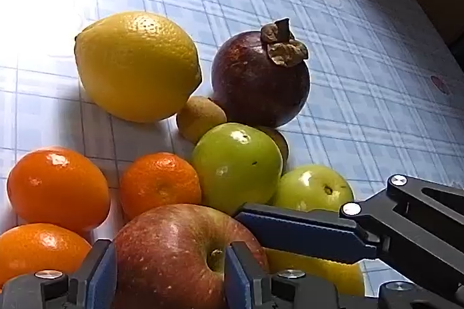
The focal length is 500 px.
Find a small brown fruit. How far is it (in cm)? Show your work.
Location: (202, 117)
Opposite edges: (178, 130), (216, 104)
Apparent size = √((216 − 178)² + (130 − 104)²) = 46 px
Real size ≈ 2.5 cm
Depth = focal length × real size ÷ apparent size = 500 × 2.5 ÷ 46 = 27.2 cm
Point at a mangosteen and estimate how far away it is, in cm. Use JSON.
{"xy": [262, 80], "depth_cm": 27.0}
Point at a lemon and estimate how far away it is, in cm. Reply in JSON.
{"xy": [139, 65], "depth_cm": 23.0}
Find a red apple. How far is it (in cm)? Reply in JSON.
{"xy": [172, 277], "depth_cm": 13.8}
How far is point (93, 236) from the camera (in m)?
0.22
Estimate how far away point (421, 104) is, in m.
0.43
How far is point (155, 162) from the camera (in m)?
0.22
